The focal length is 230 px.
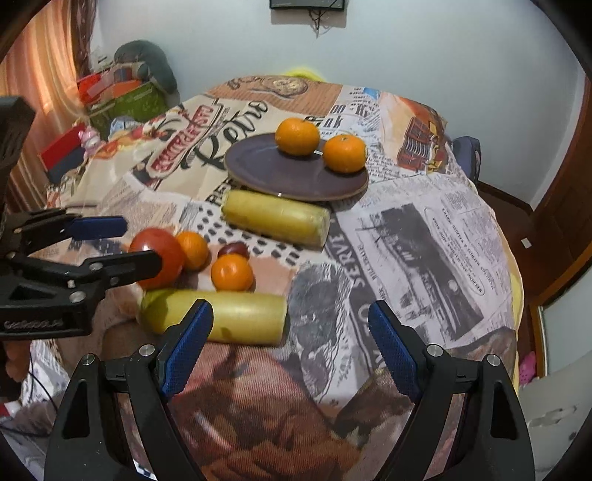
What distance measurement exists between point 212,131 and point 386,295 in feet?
1.29

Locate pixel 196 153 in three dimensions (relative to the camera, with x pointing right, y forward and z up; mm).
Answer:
(-150, 328, 148)

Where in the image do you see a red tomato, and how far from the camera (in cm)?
[172, 254], 15.1 cm

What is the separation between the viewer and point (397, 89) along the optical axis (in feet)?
3.22

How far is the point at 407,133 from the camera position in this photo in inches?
15.00

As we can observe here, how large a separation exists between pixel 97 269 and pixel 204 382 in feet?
0.33

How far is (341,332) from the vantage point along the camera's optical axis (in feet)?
0.56

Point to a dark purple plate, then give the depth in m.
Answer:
(281, 174), 0.288 m

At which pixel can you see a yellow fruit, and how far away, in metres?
(222,318), 0.143 metres

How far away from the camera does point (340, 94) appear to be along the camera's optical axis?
19.69 inches

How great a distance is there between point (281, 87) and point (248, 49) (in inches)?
35.27

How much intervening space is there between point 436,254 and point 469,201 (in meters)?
0.16

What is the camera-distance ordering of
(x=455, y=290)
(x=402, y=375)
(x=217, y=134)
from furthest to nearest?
(x=217, y=134), (x=455, y=290), (x=402, y=375)

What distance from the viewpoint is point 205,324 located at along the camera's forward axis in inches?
3.90

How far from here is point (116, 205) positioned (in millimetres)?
239

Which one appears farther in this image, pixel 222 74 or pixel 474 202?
pixel 222 74

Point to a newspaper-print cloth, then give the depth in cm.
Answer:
(426, 241), 22.9 cm

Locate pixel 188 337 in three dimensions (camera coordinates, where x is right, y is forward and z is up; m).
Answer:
(-0.041, 0.081, -0.038)

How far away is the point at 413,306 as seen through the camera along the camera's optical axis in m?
0.18

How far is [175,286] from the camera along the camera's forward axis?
18.3cm

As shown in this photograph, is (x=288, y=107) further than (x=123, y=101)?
No

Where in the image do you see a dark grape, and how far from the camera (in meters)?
[232,250], 0.194 meters
